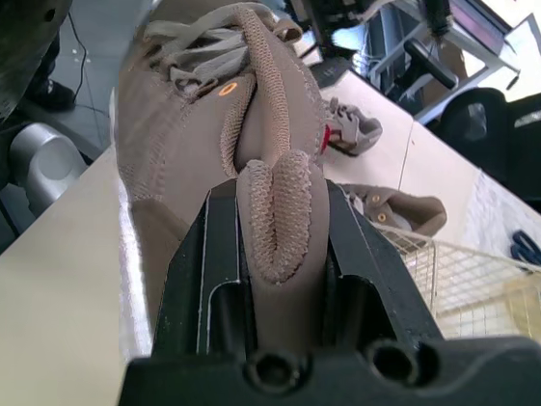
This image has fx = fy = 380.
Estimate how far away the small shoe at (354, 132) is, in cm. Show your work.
Real span ≈ 7.6 cm
Endpoints: (331, 119), (374, 143)
Apparent span = √((374 − 331)² + (143 − 119)²) = 49 px
Depth = focal length × real span ÷ apparent span = 380 × 7.6 ÷ 49 = 58.9 cm
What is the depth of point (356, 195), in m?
0.471
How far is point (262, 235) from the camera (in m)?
0.067
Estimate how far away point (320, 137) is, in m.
0.110
